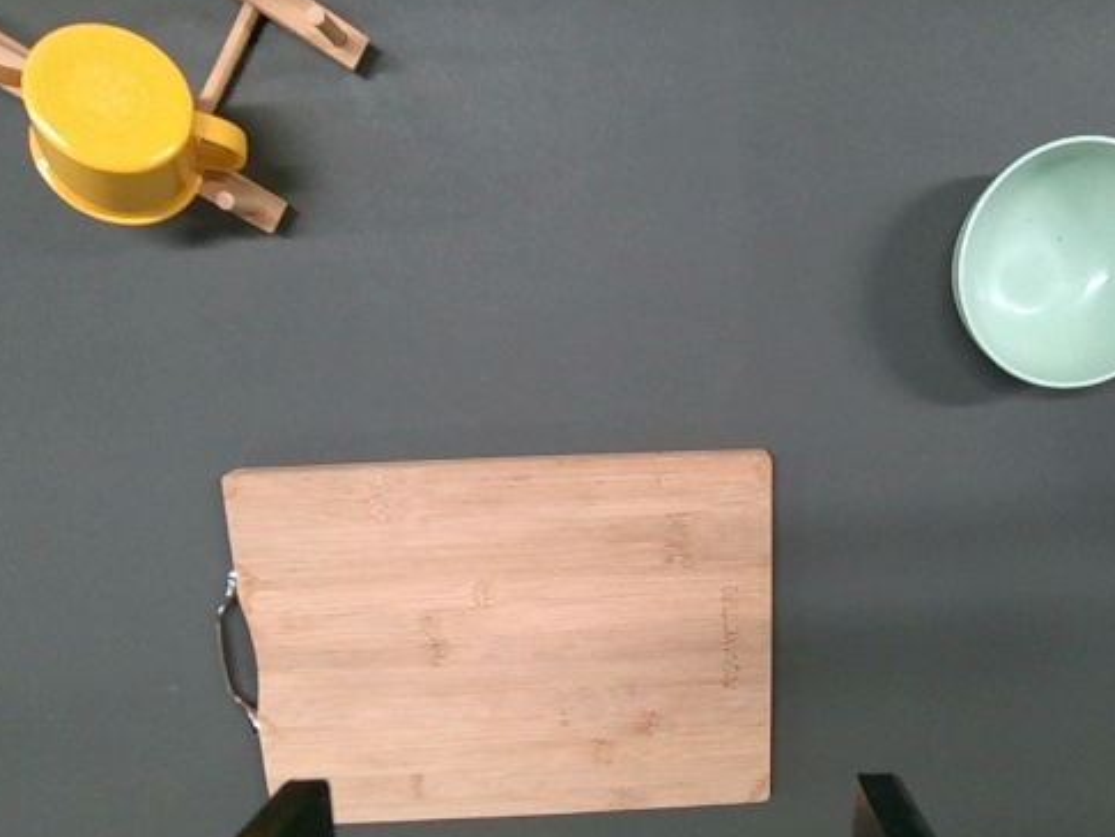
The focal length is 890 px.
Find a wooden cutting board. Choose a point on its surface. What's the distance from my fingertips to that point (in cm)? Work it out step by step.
Where the fingertips would meet: pixel (597, 834), depth ≈ 16.4 cm
Wooden cutting board: pixel (511, 635), depth ≈ 56.5 cm
Forward = object depth − fingertip depth = 56.5 − 16.4 = 40.1 cm
Right of the fingertips ≈ -7.9 cm
Down from the fingertips ≈ 2.5 cm
Distance = √(forward² + right² + down²) = √(40.1² + (-7.9)² + 2.5²) = 40.9 cm
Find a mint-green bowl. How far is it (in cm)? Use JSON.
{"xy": [1077, 247], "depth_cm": 53.0}
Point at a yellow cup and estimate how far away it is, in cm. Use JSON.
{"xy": [122, 143], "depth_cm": 40.3}
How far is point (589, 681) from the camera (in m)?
0.575
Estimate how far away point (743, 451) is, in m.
0.550
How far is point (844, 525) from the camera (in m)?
0.572
